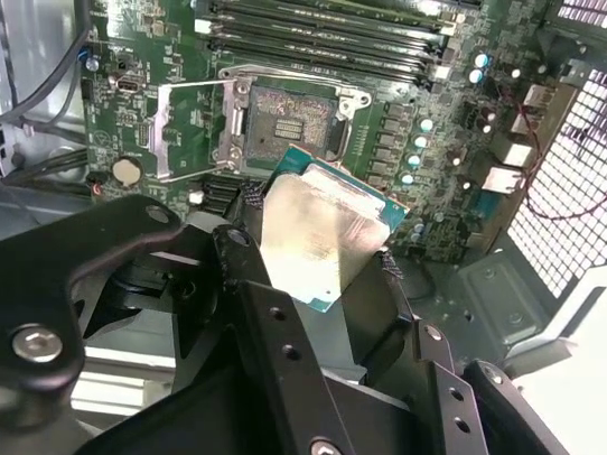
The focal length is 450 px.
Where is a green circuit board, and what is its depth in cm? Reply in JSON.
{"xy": [412, 55], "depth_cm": 27.9}
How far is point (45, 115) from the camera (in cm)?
32.4
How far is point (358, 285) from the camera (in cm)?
15.1
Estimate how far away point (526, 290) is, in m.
0.276
